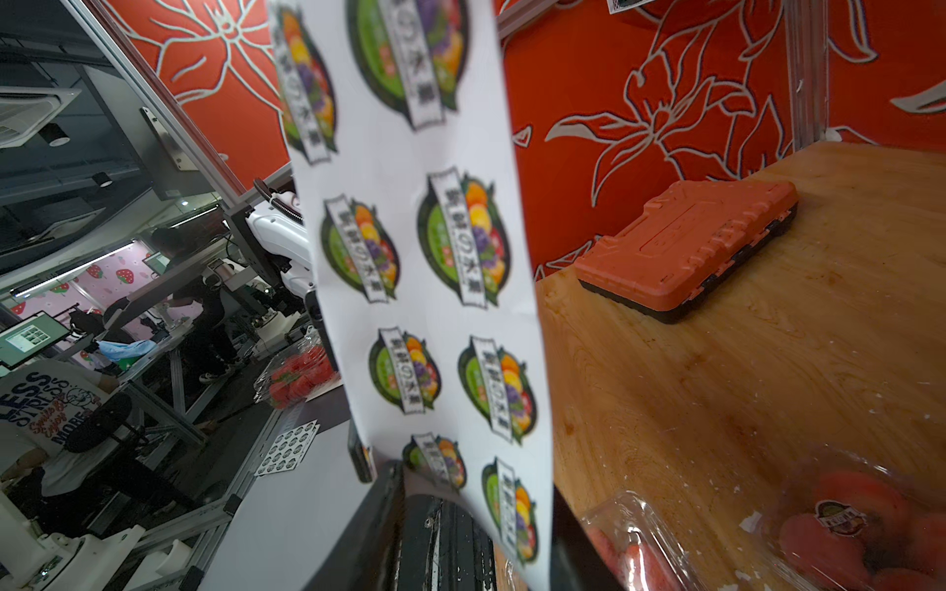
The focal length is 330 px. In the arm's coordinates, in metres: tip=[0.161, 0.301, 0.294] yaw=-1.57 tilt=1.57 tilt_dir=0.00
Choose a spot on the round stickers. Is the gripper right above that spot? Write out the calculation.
Round stickers: at (464, 246)
Going straight down, the gripper lands at: (465, 476)
Gap right in the picture ≈ 0.030 m
Gap up in the picture ≈ -0.001 m
Picture right, in the arm's axes = (cos(yaw), sin(yaw)) = (cos(-1.57), sin(-1.57)) = (0.001, -1.000)
Picture up, in the arm's axes = (-sin(yaw), cos(yaw)) = (1.000, 0.001)
Move = gap right × picture right + gap up × picture up = 0.030 × (0.001, -1.000) + (-0.001) × (1.000, 0.001) = (-0.001, -0.030) m
Target = tip + move = (0.161, 0.301) + (-0.001, -0.030) = (0.160, 0.271) m
Length of the move = √((-0.001)² + (-0.030)²) = 0.030 m
Lined up (within 0.02 m)? 0.030 ≥ 0.02, so no
